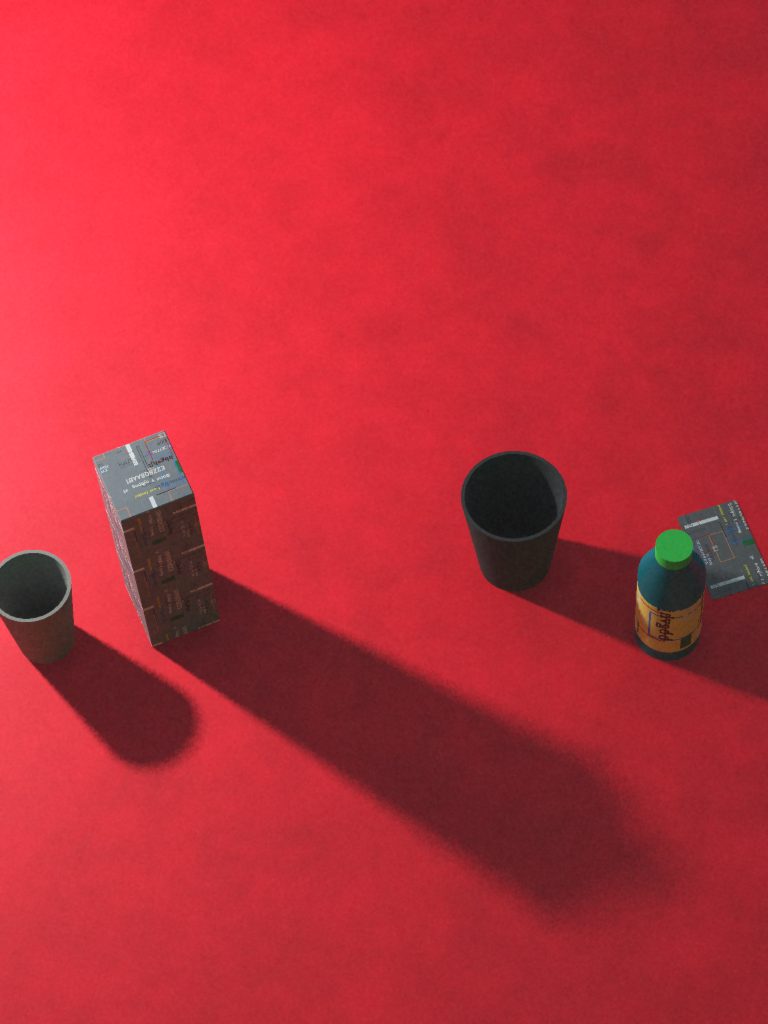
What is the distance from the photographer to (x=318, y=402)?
2.486m

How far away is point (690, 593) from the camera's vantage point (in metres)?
2.249

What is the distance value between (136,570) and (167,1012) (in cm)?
35.2

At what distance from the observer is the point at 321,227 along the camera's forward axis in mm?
2585

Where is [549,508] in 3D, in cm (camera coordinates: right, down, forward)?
(13.9, -0.3, 235.2)

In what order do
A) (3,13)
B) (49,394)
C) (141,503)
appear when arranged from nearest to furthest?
(141,503)
(49,394)
(3,13)

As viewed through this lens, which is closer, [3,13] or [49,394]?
[49,394]

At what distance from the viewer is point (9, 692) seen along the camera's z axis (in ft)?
7.712

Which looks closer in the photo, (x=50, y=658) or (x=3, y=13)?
(x=50, y=658)

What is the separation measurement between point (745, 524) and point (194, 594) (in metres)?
0.476

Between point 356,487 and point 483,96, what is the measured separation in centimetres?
44.7

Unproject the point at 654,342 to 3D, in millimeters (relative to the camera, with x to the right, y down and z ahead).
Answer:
(242, -151, 2501)

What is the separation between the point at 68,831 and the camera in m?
2.282

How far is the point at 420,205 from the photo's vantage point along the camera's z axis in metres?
2.592

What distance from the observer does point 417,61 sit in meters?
2.681

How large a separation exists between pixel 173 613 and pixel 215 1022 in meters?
0.349

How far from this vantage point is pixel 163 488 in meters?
2.202
